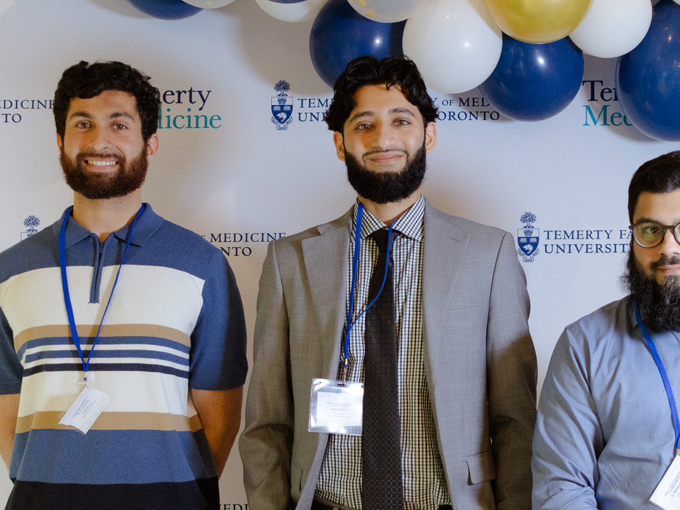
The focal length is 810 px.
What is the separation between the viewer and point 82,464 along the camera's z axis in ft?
6.65

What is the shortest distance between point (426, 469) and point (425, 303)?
40cm

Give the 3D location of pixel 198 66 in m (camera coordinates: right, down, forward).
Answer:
(-0.49, -0.66, 2.93)

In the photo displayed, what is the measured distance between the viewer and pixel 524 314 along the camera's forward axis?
203cm

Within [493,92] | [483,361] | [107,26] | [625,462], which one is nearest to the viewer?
[625,462]

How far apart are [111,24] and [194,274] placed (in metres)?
1.24

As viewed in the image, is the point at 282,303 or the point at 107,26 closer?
the point at 282,303

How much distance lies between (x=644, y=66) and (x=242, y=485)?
1940mm

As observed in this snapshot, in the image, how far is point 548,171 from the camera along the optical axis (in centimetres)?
278

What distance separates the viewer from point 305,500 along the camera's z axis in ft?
6.39

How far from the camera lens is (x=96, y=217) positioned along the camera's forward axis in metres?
2.21

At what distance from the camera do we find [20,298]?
217 centimetres

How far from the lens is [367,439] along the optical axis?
1.93m

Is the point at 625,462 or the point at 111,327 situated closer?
the point at 625,462

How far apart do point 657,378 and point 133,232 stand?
4.44 feet

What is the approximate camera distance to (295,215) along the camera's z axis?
2862mm

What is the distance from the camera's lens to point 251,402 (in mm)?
2108

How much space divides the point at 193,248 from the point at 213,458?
583 millimetres

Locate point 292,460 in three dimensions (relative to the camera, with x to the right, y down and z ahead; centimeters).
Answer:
(-12, 53, 206)

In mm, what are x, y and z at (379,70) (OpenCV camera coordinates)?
(106, -475, 2107)

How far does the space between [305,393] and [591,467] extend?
722 mm

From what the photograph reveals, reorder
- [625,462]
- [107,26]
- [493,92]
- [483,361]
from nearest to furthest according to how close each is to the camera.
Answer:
1. [625,462]
2. [483,361]
3. [493,92]
4. [107,26]

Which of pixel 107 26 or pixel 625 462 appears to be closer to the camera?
pixel 625 462
